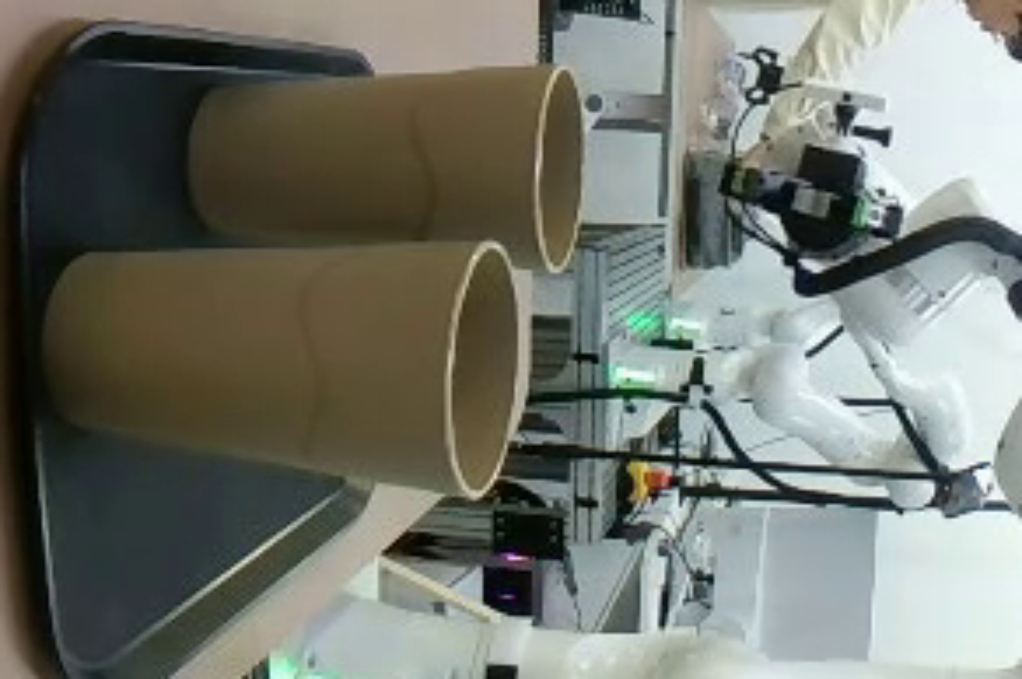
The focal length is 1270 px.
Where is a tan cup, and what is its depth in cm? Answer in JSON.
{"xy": [344, 358], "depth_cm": 38.8}
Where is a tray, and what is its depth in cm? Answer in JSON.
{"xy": [152, 540], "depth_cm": 50.1}
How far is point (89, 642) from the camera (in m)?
0.456
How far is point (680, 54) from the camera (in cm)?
234.0
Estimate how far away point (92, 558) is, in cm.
45.4
